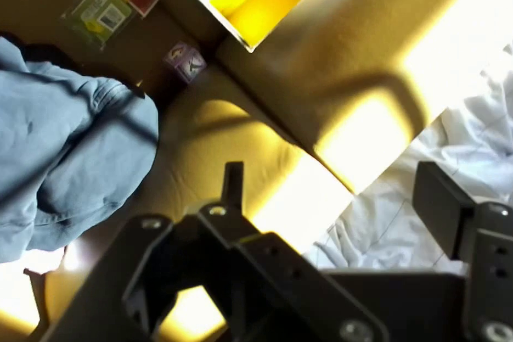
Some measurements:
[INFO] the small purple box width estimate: 0.082 m
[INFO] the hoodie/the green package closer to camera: The hoodie
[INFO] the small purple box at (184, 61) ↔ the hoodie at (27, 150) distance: 0.369 m
